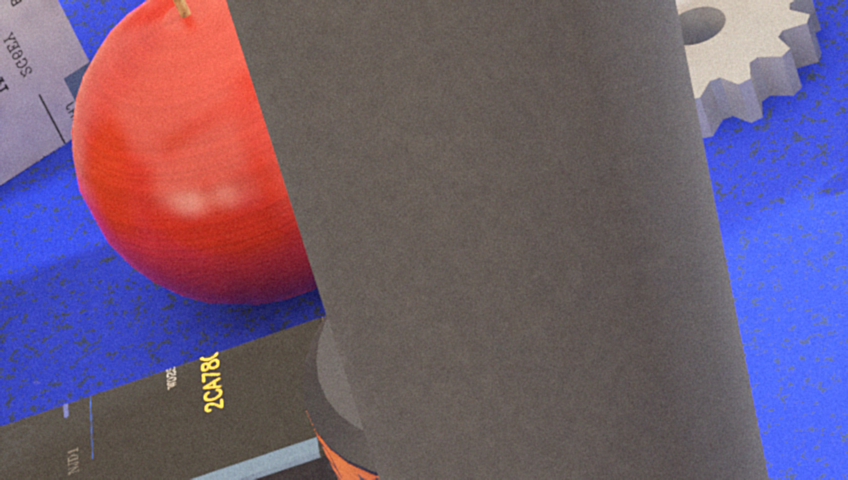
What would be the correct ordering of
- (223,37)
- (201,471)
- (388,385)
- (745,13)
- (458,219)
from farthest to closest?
(745,13)
(223,37)
(201,471)
(388,385)
(458,219)

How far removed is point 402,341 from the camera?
1.066 feet

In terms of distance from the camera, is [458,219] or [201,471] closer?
[458,219]

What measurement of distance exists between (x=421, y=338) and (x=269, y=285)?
33.9 centimetres

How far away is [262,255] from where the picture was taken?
2.132ft

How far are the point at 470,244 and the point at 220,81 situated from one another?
1.102ft

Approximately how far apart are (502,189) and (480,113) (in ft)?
0.035

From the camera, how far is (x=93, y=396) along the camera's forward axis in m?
0.628

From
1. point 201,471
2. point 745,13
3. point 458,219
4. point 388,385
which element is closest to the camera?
point 458,219

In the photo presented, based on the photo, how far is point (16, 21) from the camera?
747mm

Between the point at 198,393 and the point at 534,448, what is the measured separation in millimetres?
293

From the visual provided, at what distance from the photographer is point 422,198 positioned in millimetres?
307

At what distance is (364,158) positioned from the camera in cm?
30.6

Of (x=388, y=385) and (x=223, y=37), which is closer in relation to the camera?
(x=388, y=385)

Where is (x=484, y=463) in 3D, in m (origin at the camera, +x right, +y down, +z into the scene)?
(0.007, 0.026, 0.333)

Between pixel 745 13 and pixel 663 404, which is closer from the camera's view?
pixel 663 404

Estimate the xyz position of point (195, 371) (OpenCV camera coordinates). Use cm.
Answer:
(-5.1, 2.9, 62.3)

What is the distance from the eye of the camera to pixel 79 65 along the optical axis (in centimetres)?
76.3

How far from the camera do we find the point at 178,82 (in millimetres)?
643

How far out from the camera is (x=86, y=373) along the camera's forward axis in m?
0.693

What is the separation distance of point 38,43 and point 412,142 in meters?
0.465

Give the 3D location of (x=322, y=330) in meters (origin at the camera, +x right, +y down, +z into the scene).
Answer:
(-0.017, 0.015, 0.478)

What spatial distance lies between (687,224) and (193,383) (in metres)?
0.308
